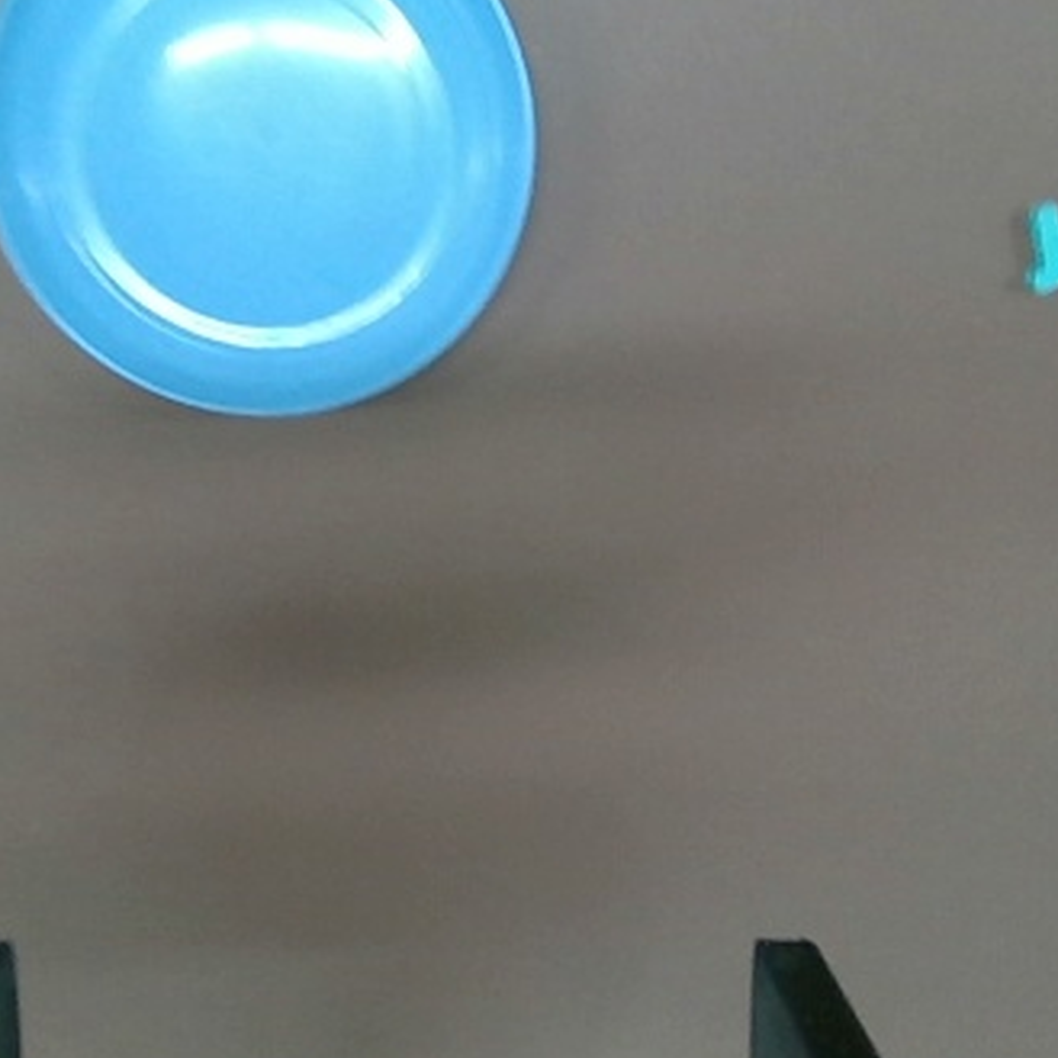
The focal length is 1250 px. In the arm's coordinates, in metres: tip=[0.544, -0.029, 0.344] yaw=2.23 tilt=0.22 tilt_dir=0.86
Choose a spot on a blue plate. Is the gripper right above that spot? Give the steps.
Blue plate: at (252, 104)
Going straight down, the gripper lands at: (400, 393)
Offset right in the picture ~ -0.050 m
Offset up in the picture ~ 0.111 m
Picture right, in the arm's axes = (cos(yaw), sin(yaw)) = (cos(2.23), sin(2.23)) = (-0.612, 0.790)
Picture up, in the arm's axes = (-sin(yaw), cos(yaw)) = (-0.790, -0.612)
Move = offset right * picture right + offset up * picture up = -0.050 * (-0.612, 0.790) + 0.111 * (-0.790, -0.612) = (-0.057, -0.107) m
Goal = tip + move = (0.544, -0.029) + (-0.057, -0.107) = (0.487, -0.136) m
Length of the move = sqrt((-0.057)**2 + (-0.107)**2) = 0.121 m
Lined up (within 0.02 m)? 0.121 >= 0.02, so no
